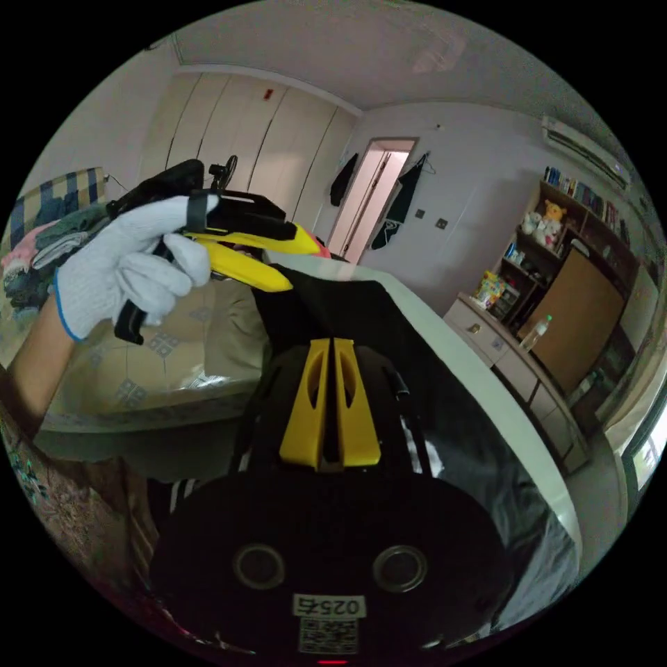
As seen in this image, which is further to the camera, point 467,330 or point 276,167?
point 276,167

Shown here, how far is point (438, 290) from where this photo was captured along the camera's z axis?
1.918 meters

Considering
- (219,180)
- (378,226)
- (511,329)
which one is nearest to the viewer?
(511,329)

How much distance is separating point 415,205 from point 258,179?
100.89 inches

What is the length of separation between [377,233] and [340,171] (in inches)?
64.51

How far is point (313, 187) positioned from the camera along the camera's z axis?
2.980m

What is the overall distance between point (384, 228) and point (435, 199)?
77.8cm

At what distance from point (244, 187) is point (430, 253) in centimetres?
308.2

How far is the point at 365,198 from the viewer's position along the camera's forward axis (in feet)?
9.331

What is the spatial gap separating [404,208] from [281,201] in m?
2.241

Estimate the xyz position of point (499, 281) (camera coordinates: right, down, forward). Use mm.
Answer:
(1290, -470, 1202)

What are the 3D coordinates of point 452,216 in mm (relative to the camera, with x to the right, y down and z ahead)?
(1238, -1330, 1637)

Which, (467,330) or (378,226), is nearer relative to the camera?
(467,330)

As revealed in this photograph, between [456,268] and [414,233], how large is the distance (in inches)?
27.76

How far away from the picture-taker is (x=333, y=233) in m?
3.278

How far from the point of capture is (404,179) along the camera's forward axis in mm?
1873

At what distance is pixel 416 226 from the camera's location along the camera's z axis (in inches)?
79.24

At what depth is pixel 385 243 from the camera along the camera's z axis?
2404mm

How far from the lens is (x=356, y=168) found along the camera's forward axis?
2505 mm

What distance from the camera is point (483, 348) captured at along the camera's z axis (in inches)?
43.29

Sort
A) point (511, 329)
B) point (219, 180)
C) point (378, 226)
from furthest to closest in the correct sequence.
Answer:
point (378, 226), point (219, 180), point (511, 329)

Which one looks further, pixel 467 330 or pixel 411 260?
pixel 411 260

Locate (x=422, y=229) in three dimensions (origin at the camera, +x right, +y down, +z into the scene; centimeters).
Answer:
(100.3, -129.9, 195.7)
